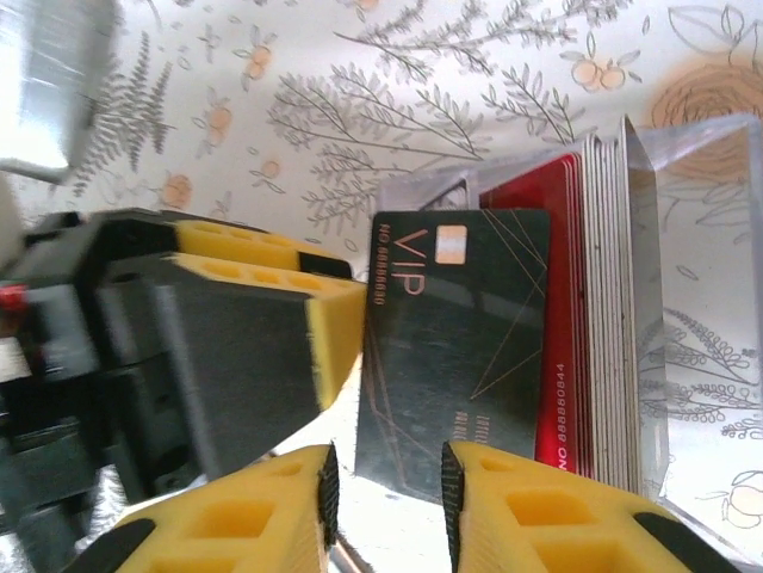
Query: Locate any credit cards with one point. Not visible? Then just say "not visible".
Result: (574, 346)
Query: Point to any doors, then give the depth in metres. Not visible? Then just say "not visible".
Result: not visible
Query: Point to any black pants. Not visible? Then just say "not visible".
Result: not visible
